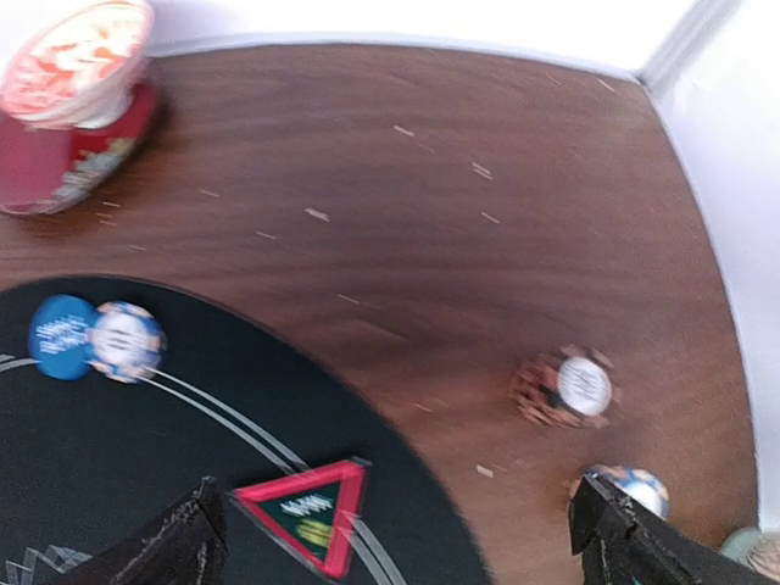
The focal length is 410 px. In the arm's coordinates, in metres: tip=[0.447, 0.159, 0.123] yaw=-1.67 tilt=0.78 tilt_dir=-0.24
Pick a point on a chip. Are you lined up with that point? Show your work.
Chip: pixel (126, 335)
Spot straight below the gripper: (372, 474)
Gap right in the image ≈ -0.133 m
Gap up in the image ≈ 0.062 m
Image right, in the arm's axes = (cos(yaw), sin(yaw)) = (cos(-1.67), sin(-1.67)) = (-0.099, -0.995)
Image up, in the arm's axes = (-sin(yaw), cos(yaw)) = (0.995, -0.099)
Move = gap right · image right + gap up · image up = -0.133 · (-0.099, -0.995) + 0.062 · (0.995, -0.099) = (0.075, 0.126) m
Target = tip + move = (0.447, 0.159) + (0.075, 0.126) = (0.522, 0.285) m
Length of the move = √(0.075² + 0.126²) = 0.147 m
Lined up (within 0.02 m)? 0.147 ≥ 0.02, so no
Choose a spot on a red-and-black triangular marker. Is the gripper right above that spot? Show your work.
Red-and-black triangular marker: pixel (307, 508)
Spot straight below the gripper: (372, 474)
Gap right in the image ≈ -0.032 m
Gap up in the image ≈ -0.018 m
Image right, in the arm's axes = (cos(yaw), sin(yaw)) = (cos(-1.67), sin(-1.67)) = (-0.099, -0.995)
Image up, in the arm's axes = (-sin(yaw), cos(yaw)) = (0.995, -0.099)
Move = gap right · image right + gap up · image up = -0.032 · (-0.099, -0.995) + (-0.018) · (0.995, -0.099) = (-0.015, 0.034) m
Target = tip + move = (0.447, 0.159) + (-0.015, 0.034) = (0.432, 0.193) m
Length of the move = √((-0.015)² + 0.034²) = 0.037 m
Lined up (within 0.02 m)? 0.037 ≥ 0.02, so no
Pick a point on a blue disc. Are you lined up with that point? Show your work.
Blue disc: pixel (63, 319)
Spot straight below the gripper: (372, 474)
Gap right in the image ≈ -0.183 m
Gap up in the image ≈ 0.070 m
Image right, in the arm's axes = (cos(yaw), sin(yaw)) = (cos(-1.67), sin(-1.67)) = (-0.099, -0.995)
Image up, in the arm's axes = (-sin(yaw), cos(yaw)) = (0.995, -0.099)
Move = gap right · image right + gap up · image up = -0.183 · (-0.099, -0.995) + 0.070 · (0.995, -0.099) = (0.088, 0.175) m
Target = tip + move = (0.447, 0.159) + (0.088, 0.175) = (0.535, 0.334) m
Length of the move = √(0.088² + 0.175²) = 0.196 m
Lined up (within 0.02 m)? 0.196 ≥ 0.02, so no
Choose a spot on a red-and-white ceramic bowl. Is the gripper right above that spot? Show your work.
Red-and-white ceramic bowl: pixel (71, 78)
Spot straight below the gripper: (372, 474)
Gap right in the image ≈ -0.234 m
Gap up in the image ≈ 0.244 m
Image right, in the arm's axes = (cos(yaw), sin(yaw)) = (cos(-1.67), sin(-1.67)) = (-0.099, -0.995)
Image up, in the arm's axes = (-sin(yaw), cos(yaw)) = (0.995, -0.099)
Move = gap right · image right + gap up · image up = -0.234 · (-0.099, -0.995) + 0.244 · (0.995, -0.099) = (0.266, 0.209) m
Target = tip + move = (0.447, 0.159) + (0.266, 0.209) = (0.713, 0.368) m
Length of the move = √(0.266² + 0.209²) = 0.338 m
Lined up (within 0.02 m)? 0.338 ≥ 0.02, so no
